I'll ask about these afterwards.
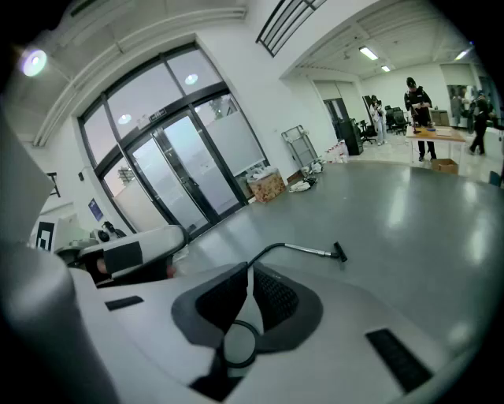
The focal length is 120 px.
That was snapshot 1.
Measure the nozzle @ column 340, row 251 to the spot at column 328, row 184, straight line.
Roughly 4.5 feet.
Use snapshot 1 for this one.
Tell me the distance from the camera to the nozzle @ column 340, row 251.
The depth is 2.6 feet.
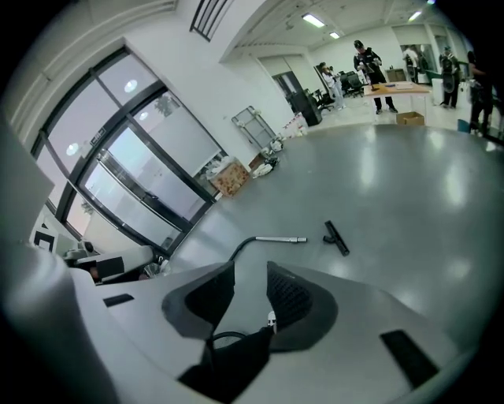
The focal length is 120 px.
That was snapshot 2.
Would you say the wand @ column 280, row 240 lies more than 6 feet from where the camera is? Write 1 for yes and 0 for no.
0
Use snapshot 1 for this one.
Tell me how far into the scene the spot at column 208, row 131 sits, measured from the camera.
It's roughly 6.9 feet from the lens.
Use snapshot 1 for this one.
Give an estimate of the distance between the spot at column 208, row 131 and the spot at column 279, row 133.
4.8 feet or so.
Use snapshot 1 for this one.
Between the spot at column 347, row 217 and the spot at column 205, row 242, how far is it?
It comes to 7.2 feet.
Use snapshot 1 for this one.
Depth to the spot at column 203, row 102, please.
Approximately 6.2 feet.
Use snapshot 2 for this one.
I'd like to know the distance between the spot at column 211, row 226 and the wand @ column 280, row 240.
~4.3 feet
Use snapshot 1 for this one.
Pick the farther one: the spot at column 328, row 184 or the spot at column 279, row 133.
My answer is the spot at column 279, row 133.
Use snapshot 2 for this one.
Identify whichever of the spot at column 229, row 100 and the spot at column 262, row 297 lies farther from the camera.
The spot at column 229, row 100, I'd say.
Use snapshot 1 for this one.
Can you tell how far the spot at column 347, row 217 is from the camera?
Maybe 3.4 feet.
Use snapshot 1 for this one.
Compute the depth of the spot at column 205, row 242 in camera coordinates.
Approximately 6.9 feet.
